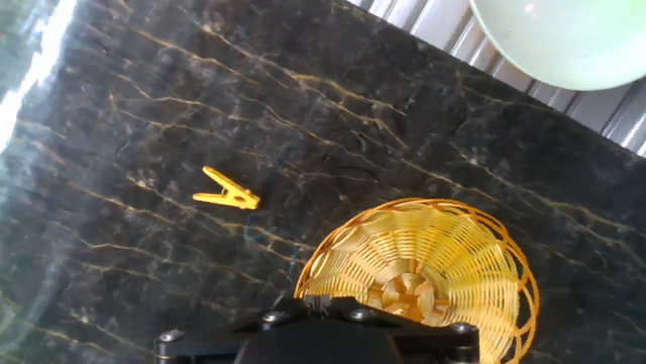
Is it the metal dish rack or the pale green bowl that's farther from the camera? metal dish rack
